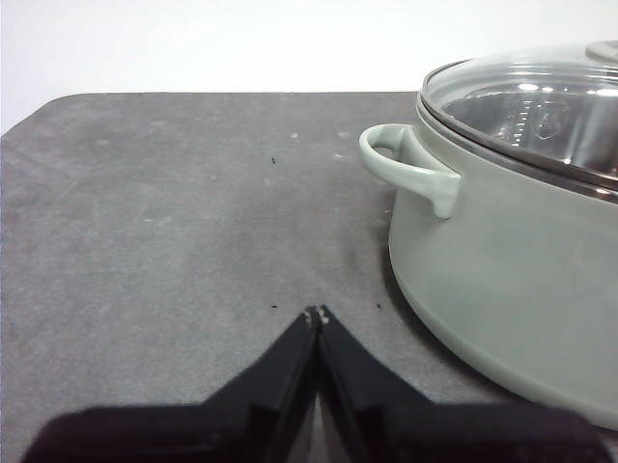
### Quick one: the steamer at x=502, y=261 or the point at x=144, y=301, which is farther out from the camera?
the point at x=144, y=301

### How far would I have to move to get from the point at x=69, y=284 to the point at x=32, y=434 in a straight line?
120 mm

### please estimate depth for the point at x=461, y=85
308 mm

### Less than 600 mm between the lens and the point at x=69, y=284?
yes

